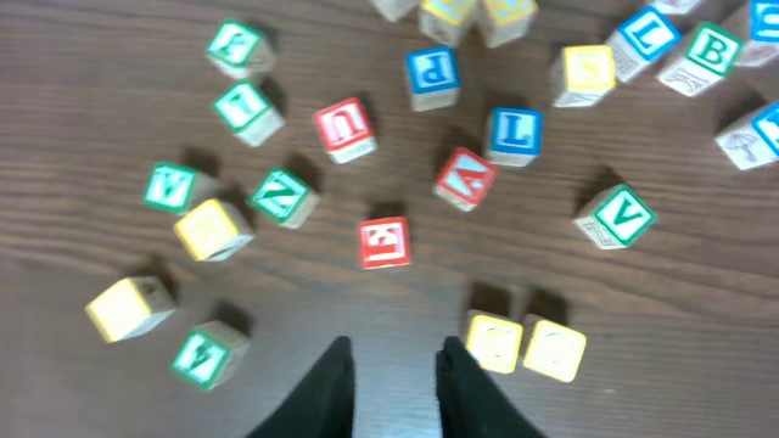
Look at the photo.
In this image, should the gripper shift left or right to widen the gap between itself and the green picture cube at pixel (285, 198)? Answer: right
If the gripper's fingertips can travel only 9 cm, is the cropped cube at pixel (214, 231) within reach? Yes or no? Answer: no
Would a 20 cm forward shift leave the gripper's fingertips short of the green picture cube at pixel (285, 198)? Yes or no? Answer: no
